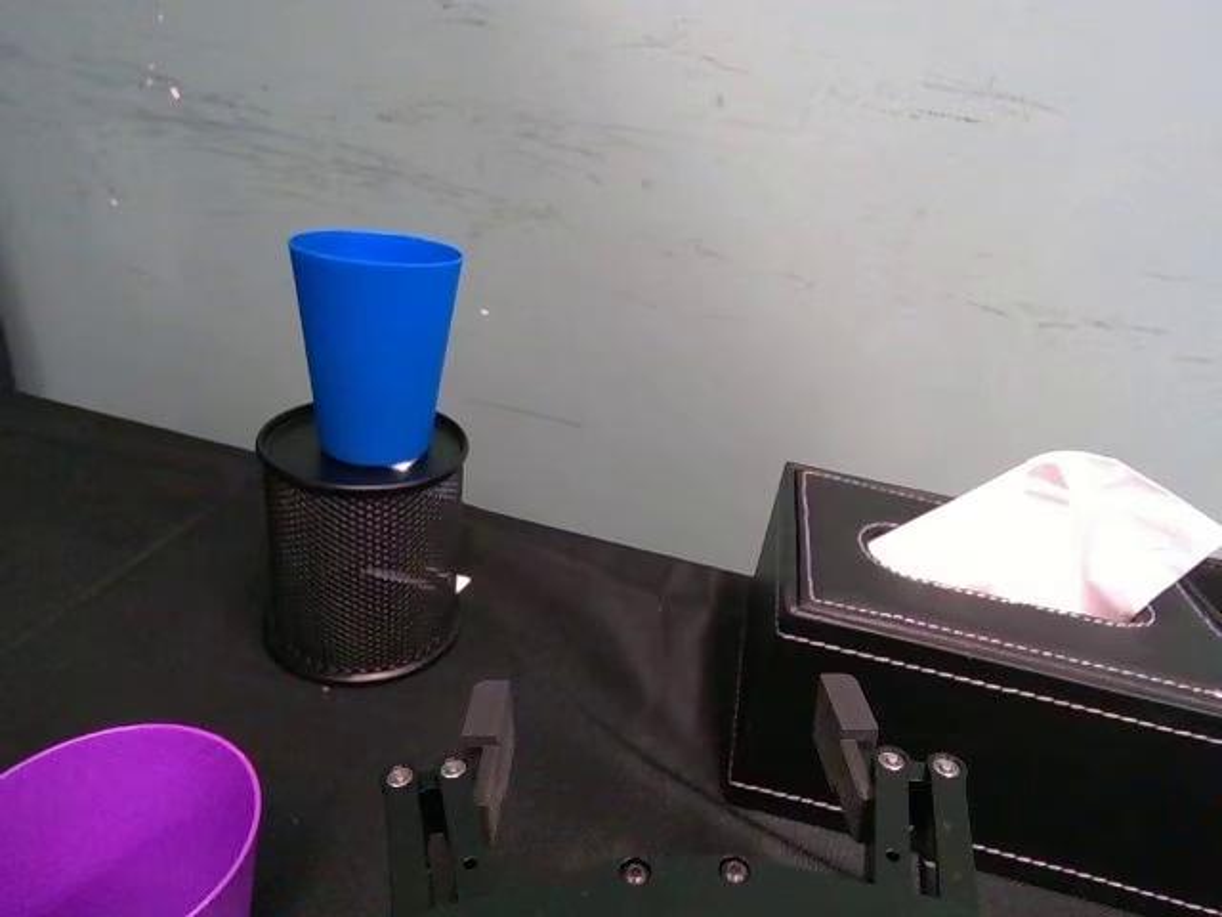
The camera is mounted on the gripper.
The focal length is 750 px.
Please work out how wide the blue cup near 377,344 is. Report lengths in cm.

5.2

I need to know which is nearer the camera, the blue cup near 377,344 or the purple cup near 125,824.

purple cup

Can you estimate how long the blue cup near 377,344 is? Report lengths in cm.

9.8

